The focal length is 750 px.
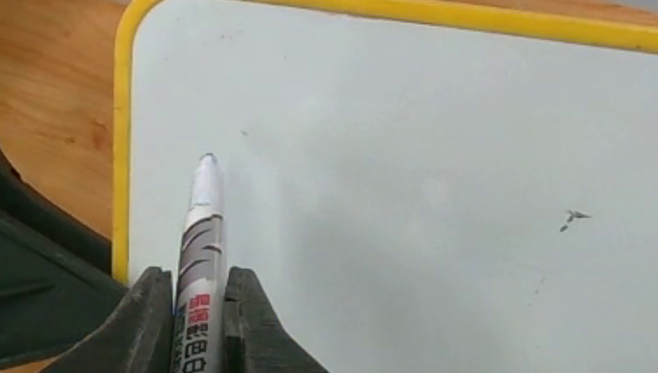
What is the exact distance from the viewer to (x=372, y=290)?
221 millimetres

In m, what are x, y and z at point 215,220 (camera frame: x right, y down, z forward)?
(-0.025, 0.007, 0.161)

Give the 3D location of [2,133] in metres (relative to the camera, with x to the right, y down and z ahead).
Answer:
(-0.237, -0.039, 0.518)

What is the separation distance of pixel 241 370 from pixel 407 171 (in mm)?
121

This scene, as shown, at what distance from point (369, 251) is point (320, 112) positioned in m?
0.042

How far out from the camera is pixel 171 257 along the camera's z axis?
0.758 feet

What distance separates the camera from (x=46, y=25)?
0.577 metres

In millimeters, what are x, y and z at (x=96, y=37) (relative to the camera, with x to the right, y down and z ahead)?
(-180, -116, 564)

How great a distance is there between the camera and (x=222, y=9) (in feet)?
0.678

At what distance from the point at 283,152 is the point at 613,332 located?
0.100 meters

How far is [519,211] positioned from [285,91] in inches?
2.77

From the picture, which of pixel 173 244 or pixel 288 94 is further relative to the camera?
pixel 173 244

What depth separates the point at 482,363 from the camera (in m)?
0.220

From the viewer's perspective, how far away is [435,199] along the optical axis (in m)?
0.209

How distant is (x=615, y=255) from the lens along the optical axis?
203mm

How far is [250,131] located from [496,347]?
3.64 inches

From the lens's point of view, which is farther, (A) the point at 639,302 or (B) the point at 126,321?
(A) the point at 639,302

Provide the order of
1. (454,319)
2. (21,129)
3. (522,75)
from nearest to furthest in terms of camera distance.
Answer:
(522,75), (454,319), (21,129)

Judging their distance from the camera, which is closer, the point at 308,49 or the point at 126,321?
the point at 126,321

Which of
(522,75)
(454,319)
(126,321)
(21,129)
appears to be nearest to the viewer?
(126,321)

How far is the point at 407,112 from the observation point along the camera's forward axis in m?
0.204

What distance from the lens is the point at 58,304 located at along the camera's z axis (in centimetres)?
22.4

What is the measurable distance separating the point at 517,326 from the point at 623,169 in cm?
5.1
